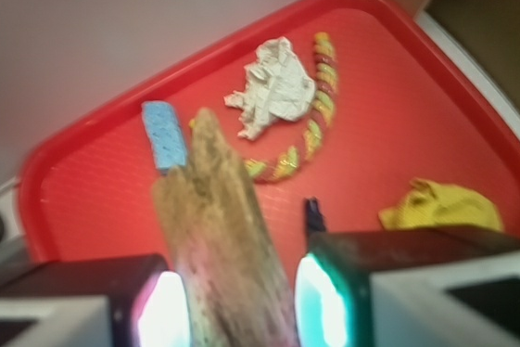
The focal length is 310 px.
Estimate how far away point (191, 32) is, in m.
0.29
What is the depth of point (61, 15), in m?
0.21
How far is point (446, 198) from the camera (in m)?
0.22
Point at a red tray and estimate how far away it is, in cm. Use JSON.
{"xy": [81, 142], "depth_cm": 28.7}
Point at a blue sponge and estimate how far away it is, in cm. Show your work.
Pixel: (164, 135)
Edges: (149, 139), (181, 130)
Size in the image = √((181 - 149)² + (139 - 130)²) = 33 px
True size ≈ 2.9 cm
Distance from the camera = focal length × true size / size in the image = 310 × 2.9 / 33 = 27.2 cm
